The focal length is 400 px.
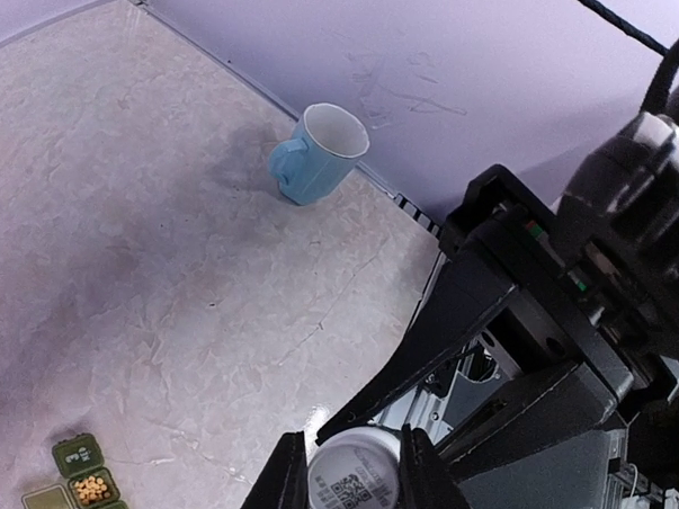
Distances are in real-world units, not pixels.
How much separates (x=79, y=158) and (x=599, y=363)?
0.49 meters

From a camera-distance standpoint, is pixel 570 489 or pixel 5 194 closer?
pixel 5 194

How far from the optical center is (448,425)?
44.2cm

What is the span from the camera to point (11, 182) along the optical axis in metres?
0.32

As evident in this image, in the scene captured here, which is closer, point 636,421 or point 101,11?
point 101,11

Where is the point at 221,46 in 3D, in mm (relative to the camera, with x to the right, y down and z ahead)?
(-212, -369, 623)

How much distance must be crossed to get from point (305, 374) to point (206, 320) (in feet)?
0.37

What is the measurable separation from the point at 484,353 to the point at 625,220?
0.54 meters

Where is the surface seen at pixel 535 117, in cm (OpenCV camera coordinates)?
(27.3, -19.1, 48.7)

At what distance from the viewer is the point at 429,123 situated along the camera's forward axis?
0.57 m

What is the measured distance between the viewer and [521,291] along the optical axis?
10.6 cm

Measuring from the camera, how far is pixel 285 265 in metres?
0.45

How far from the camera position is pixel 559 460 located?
49.5 centimetres

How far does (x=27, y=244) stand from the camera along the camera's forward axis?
0.31 m

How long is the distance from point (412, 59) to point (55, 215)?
49.4 centimetres

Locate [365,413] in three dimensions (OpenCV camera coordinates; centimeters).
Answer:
(0.8, 4.7, 11.1)

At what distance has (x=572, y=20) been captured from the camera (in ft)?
1.25

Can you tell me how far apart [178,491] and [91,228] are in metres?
0.27

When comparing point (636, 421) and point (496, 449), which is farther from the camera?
point (636, 421)

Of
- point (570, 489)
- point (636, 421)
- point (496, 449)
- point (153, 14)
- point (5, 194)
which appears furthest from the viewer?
point (636, 421)

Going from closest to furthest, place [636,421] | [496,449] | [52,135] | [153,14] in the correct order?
[496,449] < [52,135] < [153,14] < [636,421]

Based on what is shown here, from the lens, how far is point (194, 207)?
16.67 inches

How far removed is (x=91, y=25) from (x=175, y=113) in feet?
0.82
